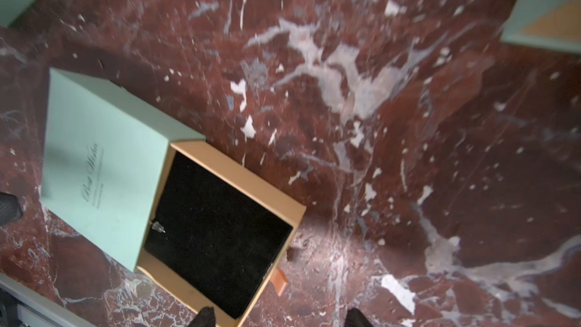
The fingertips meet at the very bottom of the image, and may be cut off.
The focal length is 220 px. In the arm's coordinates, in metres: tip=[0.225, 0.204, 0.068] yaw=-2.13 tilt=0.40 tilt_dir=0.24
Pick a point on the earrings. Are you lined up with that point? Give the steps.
Earrings: pixel (159, 228)
Where the gripper would land: (304, 255)
Offset right in the image: about -0.094 m
Offset up in the image: about 0.017 m
Image right, in the arm's axes = (cos(yaw), sin(yaw)) = (cos(-2.13), sin(-2.13)) = (-0.531, -0.848)
Image up, in the arm's axes = (-sin(yaw), cos(yaw)) = (0.848, -0.531)
Move = offset right * image right + offset up * image up = -0.094 * (-0.531, -0.848) + 0.017 * (0.848, -0.531) = (0.064, 0.071) m
Goal = tip + move = (0.225, 0.204) + (0.064, 0.071) = (0.289, 0.275) m
Distance to move = sqrt(0.064^2 + 0.071^2) = 0.096 m
Lined up (within 0.02 m)? 0.096 >= 0.02, so no
